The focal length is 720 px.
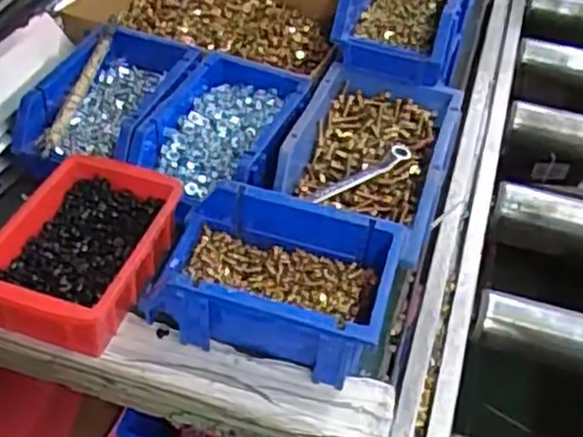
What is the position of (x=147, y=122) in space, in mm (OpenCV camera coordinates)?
(-114, -76, 576)

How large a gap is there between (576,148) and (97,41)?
527 millimetres

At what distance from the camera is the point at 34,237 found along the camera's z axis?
532 mm

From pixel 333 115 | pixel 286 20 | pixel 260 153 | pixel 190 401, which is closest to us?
pixel 190 401

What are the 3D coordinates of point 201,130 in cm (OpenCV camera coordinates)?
(-7.6, -7.4, 61.2)

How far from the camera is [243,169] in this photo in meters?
0.556

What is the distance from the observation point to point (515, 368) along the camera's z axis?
35.41 inches

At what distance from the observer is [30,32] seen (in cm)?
69.4

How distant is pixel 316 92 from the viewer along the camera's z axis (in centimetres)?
61.8

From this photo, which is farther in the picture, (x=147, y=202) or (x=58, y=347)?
(x=147, y=202)

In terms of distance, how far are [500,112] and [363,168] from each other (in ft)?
0.997

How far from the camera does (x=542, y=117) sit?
2.638 feet

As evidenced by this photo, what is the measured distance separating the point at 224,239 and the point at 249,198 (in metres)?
0.043

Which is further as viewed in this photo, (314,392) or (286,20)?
(286,20)

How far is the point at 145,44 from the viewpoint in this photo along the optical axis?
67.8 centimetres

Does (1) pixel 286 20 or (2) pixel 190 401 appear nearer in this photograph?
(2) pixel 190 401

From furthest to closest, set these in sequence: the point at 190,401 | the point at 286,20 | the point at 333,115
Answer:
1. the point at 286,20
2. the point at 333,115
3. the point at 190,401

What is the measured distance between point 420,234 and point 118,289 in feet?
0.715

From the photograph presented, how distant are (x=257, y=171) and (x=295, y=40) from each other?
23.1cm

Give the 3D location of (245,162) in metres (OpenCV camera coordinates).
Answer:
(-0.035, -0.043, 0.556)

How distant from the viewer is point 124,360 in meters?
0.501

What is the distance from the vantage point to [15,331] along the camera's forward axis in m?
0.507

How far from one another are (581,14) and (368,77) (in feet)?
1.635
